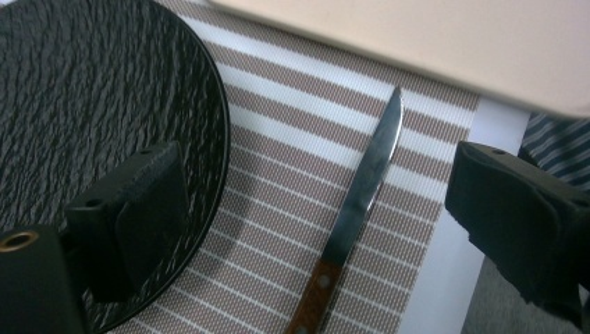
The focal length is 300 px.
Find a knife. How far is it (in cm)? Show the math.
Location: (362, 195)
Opposite edges: (340, 209), (365, 221)
Size in the image = √((365 − 340)² + (221 − 209)²) = 28 px
Real size ≈ 1.5 cm
Depth = focal length × real size / size in the image = 300 × 1.5 / 28 = 16.1 cm
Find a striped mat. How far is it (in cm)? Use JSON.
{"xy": [278, 230], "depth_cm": 17.2}
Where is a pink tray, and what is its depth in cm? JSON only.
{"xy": [447, 42], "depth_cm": 17.7}
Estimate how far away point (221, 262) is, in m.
0.172
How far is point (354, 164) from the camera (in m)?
0.175
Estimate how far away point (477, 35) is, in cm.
17.6
